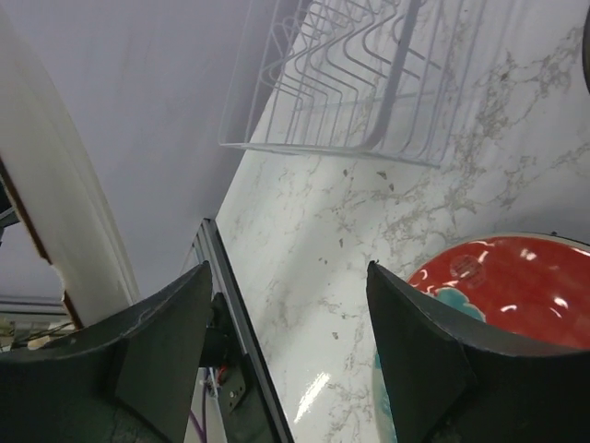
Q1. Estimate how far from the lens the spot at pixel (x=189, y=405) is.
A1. 0.116 meters, roughly.

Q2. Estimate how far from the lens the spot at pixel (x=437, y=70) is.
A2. 0.350 meters, roughly.

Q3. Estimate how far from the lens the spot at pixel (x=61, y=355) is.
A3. 0.060 meters, roughly.

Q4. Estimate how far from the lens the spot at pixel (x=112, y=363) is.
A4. 0.068 meters, roughly.

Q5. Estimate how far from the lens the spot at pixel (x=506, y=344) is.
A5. 0.067 meters, roughly.

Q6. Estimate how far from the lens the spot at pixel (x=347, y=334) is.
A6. 0.387 meters, roughly.

